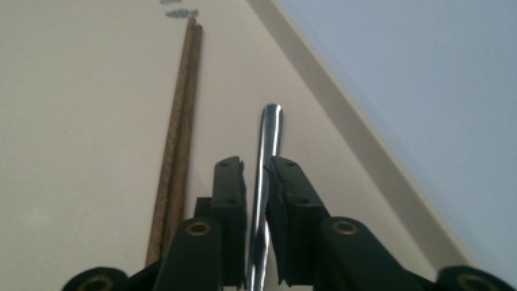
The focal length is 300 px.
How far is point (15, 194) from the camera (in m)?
0.133
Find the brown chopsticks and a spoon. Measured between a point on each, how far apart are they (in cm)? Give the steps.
Brown chopsticks: at (176, 136), depth: about 14.2 cm
Spoon: at (267, 145), depth: about 13.3 cm
Gap in the image plane: about 4.3 cm
Depth gap = 14.2 - 13.3 = 0.9 cm
Total distance = sqrt(gap in the image plane^2 + depth gap^2) = sqrt(4.3^2 + 0.9^2) = 4.4 cm
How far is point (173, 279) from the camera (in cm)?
5.4
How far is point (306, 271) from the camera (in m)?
0.076
